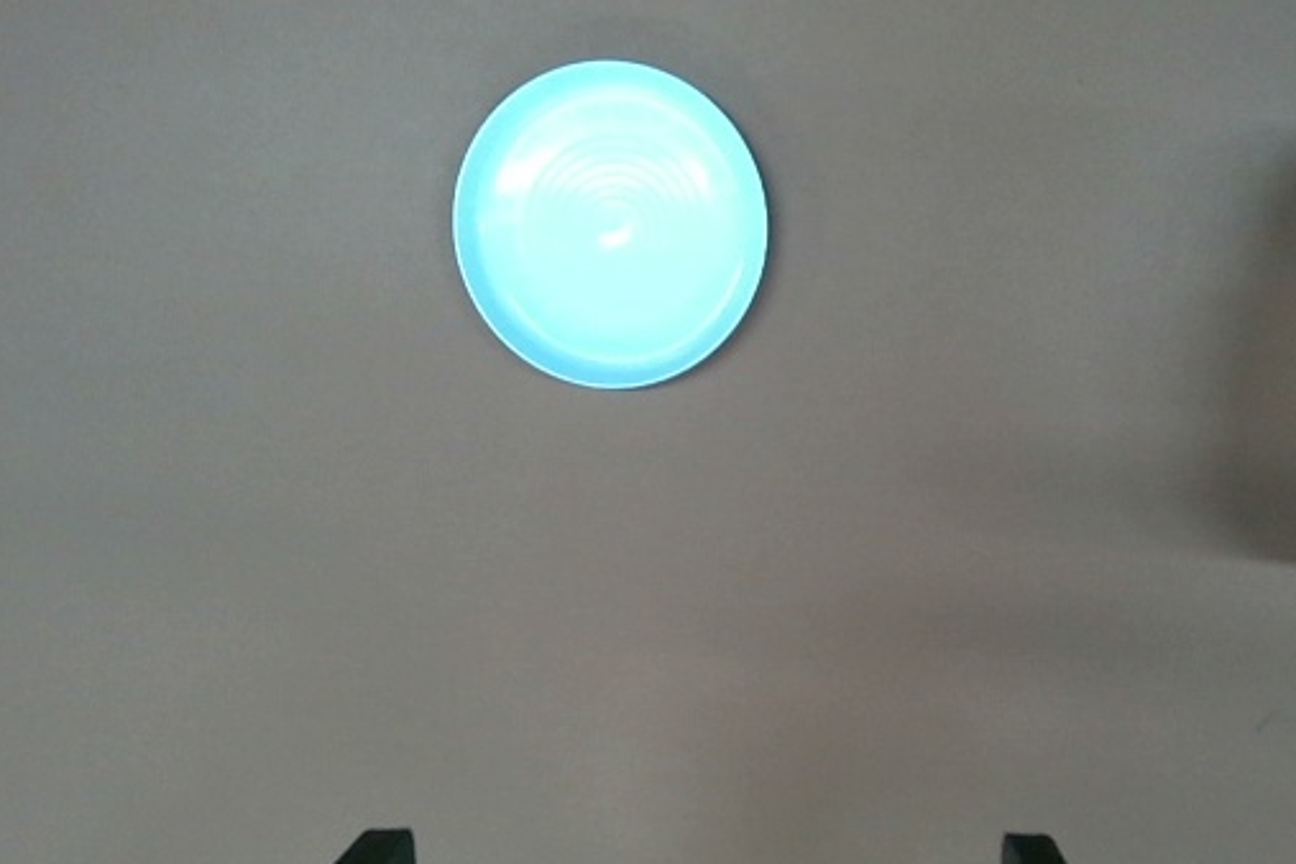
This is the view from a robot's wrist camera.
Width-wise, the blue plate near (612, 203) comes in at 184 millimetres.
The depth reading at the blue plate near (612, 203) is 585 millimetres.
